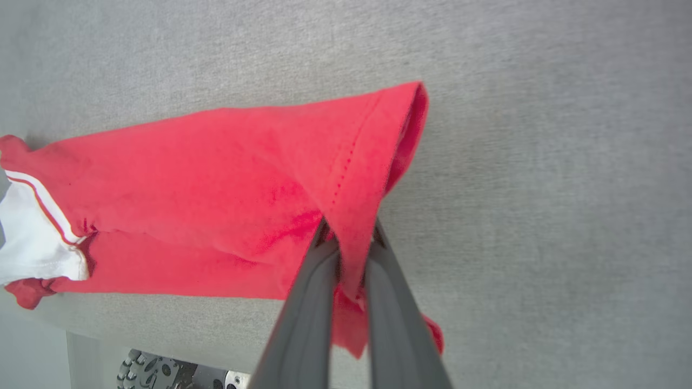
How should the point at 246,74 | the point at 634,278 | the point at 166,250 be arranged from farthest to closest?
the point at 166,250
the point at 246,74
the point at 634,278

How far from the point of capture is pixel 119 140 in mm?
215

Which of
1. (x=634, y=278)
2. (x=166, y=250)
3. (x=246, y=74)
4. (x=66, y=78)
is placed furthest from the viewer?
(x=66, y=78)

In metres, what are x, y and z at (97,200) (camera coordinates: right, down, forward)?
(-0.217, 0.008, 0.226)

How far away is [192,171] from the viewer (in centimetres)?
19.6

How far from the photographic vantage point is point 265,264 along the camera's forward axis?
190mm

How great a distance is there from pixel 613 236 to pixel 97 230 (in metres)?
0.383

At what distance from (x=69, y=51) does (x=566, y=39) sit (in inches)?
16.98

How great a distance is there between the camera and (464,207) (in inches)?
6.16

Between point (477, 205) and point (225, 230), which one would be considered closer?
point (477, 205)

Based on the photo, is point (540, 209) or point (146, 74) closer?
point (540, 209)

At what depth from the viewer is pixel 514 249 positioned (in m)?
0.151

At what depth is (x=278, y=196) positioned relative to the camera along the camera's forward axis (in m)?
0.175

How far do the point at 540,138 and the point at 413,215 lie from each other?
8.1 cm

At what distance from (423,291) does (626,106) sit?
0.150 m

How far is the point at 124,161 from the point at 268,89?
0.138m

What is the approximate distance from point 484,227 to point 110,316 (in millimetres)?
353

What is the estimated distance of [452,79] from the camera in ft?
0.506

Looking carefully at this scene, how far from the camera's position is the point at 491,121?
15.0 centimetres

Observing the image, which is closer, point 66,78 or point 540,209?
point 540,209

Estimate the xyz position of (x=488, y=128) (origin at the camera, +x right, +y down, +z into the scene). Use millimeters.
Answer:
(82, -36, 150)

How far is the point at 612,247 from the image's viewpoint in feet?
0.452

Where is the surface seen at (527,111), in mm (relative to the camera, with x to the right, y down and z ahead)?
(101, -45, 145)
